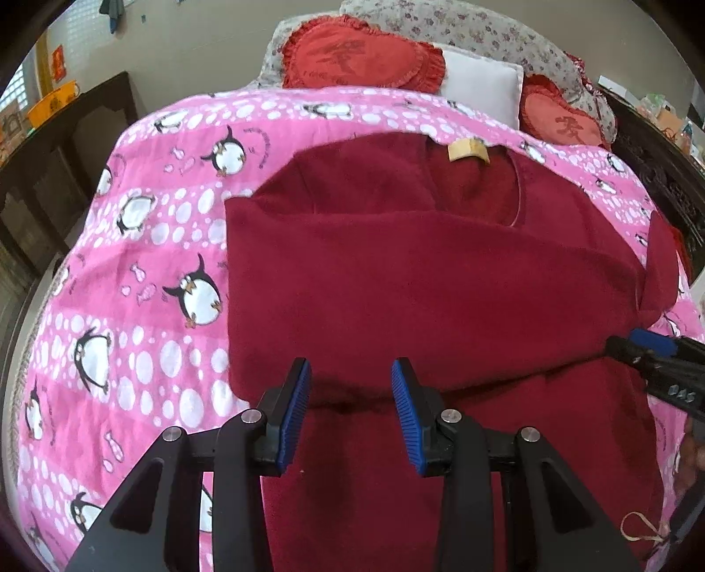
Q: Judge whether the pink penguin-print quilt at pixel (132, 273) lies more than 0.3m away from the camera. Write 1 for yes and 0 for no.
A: 0
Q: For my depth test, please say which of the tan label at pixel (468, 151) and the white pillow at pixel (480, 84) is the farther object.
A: I'd go with the white pillow.
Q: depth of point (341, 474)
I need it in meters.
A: 0.118m from the camera.
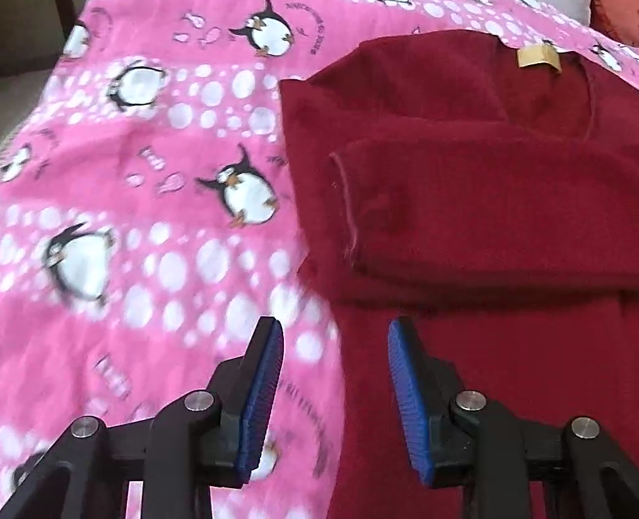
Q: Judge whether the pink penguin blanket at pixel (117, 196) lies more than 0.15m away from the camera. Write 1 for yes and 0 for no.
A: 1
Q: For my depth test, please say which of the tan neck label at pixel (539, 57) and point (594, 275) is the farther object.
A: I'd go with the tan neck label at pixel (539, 57).
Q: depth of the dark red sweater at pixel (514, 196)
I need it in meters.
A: 0.209m from the camera.
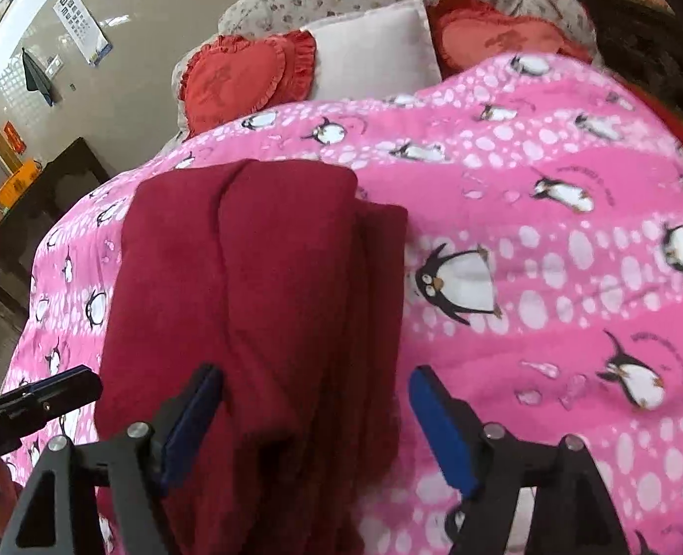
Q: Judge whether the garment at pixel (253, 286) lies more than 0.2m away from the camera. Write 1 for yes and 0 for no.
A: 0
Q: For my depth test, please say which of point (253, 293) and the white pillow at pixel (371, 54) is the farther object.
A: I'd go with the white pillow at pixel (371, 54).
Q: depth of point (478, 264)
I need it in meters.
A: 0.173m from the camera.
